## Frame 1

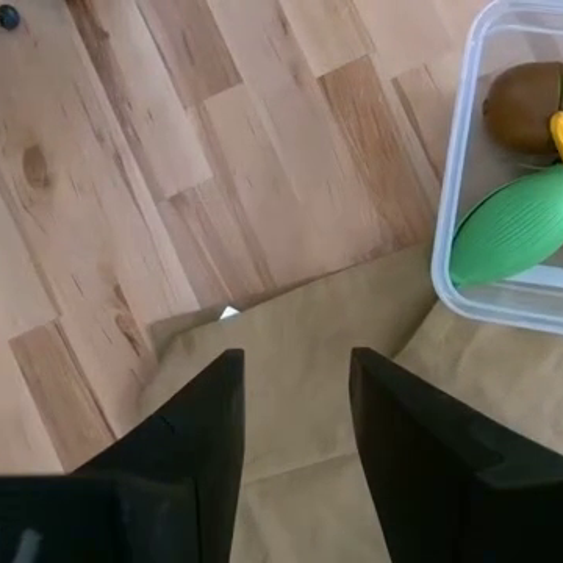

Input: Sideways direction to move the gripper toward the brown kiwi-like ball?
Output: Right.
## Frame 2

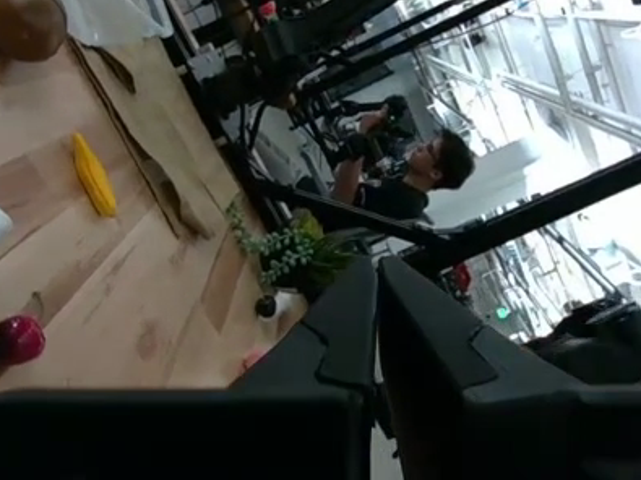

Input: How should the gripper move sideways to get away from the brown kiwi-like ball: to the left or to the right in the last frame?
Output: Right.
